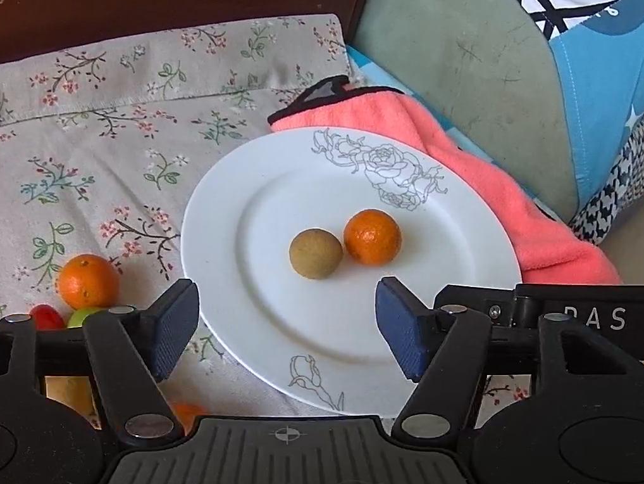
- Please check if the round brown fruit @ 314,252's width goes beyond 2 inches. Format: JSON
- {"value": false}
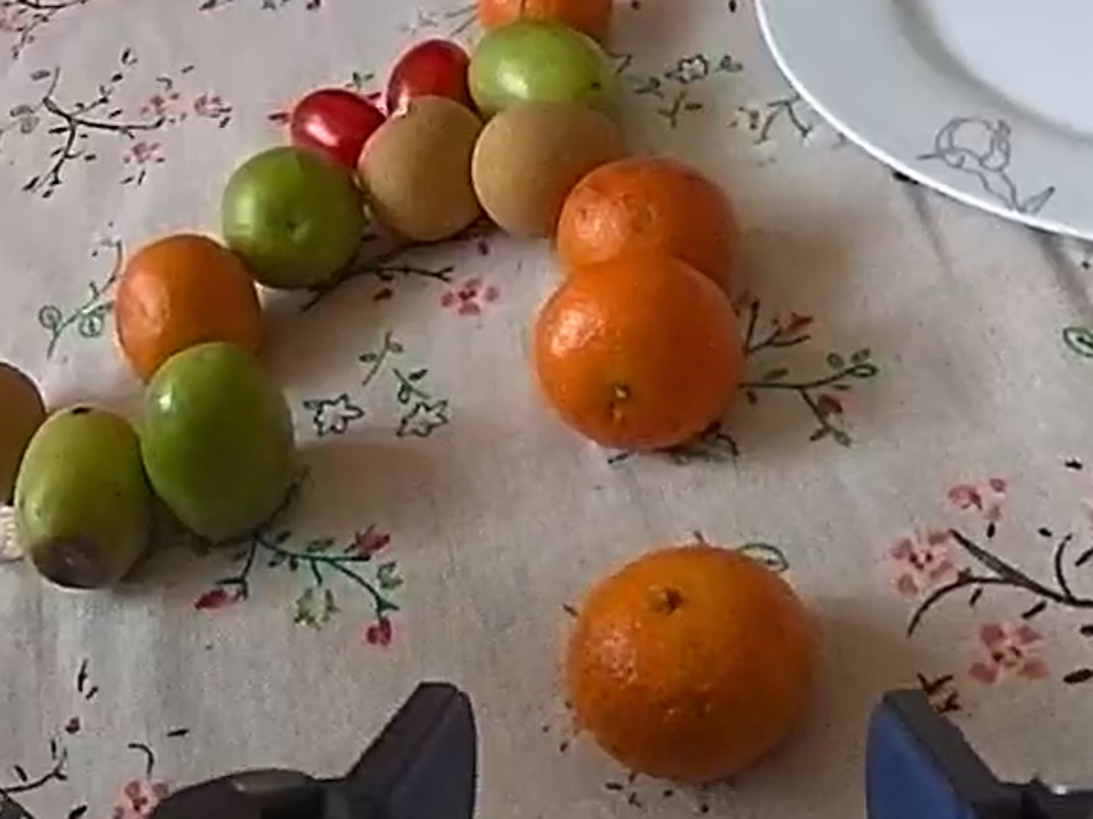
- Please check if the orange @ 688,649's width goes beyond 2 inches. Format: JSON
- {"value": false}
